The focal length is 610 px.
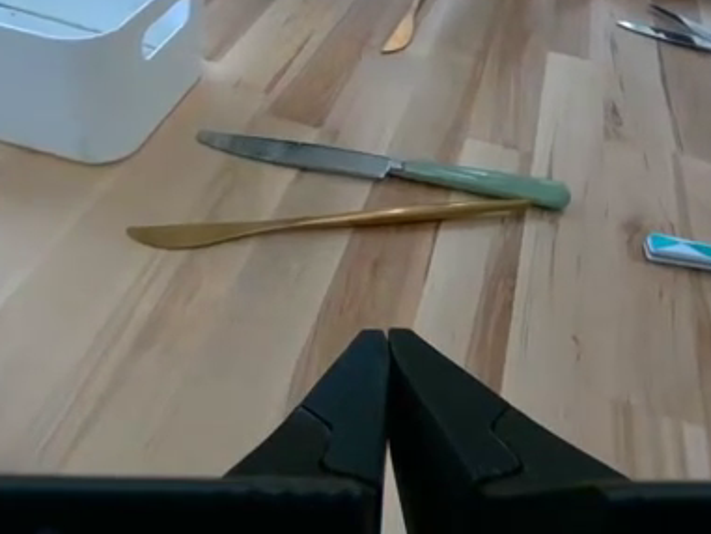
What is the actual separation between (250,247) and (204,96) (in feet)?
0.445

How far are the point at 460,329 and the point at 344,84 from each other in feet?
0.672

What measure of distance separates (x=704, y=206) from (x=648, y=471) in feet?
0.609

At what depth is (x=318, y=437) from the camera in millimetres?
66

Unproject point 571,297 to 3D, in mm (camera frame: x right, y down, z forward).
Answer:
(105, 15, 298)

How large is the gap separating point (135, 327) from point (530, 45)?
36.7cm

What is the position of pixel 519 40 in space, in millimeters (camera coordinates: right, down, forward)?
(128, -177, 472)

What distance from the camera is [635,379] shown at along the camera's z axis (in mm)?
269

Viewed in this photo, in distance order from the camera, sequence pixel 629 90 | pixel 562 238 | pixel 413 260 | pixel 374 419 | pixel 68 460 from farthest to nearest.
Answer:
pixel 629 90 → pixel 562 238 → pixel 413 260 → pixel 68 460 → pixel 374 419

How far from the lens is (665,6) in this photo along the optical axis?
0.540m

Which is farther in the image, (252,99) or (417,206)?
(252,99)

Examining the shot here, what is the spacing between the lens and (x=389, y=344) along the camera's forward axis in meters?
0.099

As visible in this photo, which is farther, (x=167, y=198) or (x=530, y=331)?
(x=167, y=198)

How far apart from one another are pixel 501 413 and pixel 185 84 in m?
0.347

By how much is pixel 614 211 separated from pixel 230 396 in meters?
0.237

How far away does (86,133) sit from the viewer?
0.309m

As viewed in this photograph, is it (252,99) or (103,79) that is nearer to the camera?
(103,79)

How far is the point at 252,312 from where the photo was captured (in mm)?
271

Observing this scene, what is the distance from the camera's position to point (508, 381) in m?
0.261

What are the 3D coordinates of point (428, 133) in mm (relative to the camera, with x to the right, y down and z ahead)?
(45, -83, 378)

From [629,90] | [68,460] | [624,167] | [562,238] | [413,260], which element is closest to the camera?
[68,460]

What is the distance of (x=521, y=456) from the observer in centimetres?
6.3

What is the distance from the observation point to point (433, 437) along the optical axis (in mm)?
73
